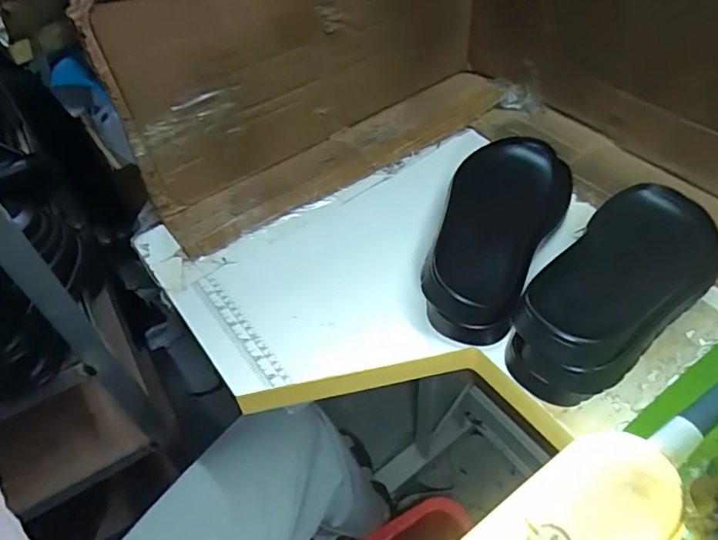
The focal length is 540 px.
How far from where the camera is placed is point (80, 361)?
0.649 m

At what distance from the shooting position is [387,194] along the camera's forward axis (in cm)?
63.4

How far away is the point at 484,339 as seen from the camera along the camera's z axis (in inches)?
19.54

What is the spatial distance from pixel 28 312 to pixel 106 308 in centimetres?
32.7

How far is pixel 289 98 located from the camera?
654 millimetres

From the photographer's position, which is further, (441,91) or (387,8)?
(441,91)

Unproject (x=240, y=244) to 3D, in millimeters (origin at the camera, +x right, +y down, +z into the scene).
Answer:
(-132, -29, 603)

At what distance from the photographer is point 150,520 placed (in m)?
0.564

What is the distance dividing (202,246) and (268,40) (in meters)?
0.239

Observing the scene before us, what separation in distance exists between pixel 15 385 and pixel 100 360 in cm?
9.2

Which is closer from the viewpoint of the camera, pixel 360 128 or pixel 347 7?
pixel 347 7

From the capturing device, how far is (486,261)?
0.528m

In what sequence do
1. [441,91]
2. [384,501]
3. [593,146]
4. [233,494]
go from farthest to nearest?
[384,501], [441,91], [593,146], [233,494]

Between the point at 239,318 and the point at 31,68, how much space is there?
2.400 feet

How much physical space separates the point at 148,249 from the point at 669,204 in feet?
1.824

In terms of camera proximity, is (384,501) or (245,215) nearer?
(245,215)

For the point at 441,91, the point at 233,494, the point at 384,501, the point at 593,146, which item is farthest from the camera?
the point at 384,501

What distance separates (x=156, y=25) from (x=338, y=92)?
21.7 centimetres

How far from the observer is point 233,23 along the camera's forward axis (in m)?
0.568

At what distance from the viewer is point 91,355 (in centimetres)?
63.7

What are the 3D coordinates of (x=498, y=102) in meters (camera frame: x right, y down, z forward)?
(0.190, -0.226, 0.733)

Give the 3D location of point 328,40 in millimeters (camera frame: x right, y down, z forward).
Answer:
(-36, -270, 636)

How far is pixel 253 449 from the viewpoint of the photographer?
63.3cm
